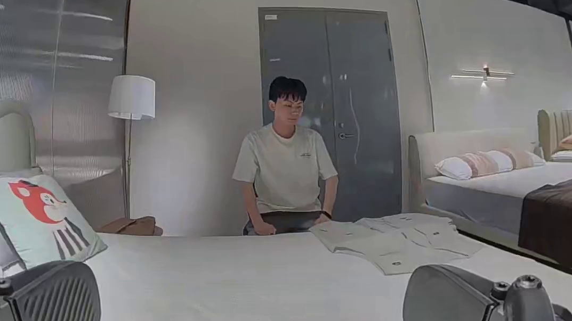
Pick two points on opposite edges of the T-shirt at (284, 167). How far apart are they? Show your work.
True size ≈ 39.7 cm
Edge pixels: (283, 138), (286, 210)
Size in the image = √((286 − 283)² + (210 − 138)²) = 72 px
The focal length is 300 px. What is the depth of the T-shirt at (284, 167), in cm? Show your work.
Distance from the camera = focal length × true size ÷ size in the image = 300 × 39.7 ÷ 72 = 165.4 cm
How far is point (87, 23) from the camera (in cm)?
205.4
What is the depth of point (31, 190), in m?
0.85
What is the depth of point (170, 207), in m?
2.69
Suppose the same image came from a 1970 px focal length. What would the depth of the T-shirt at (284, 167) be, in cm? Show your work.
Distance from the camera = focal length × true size ÷ size in the image = 1970 × 39.7 ÷ 72 = 1086.2 cm
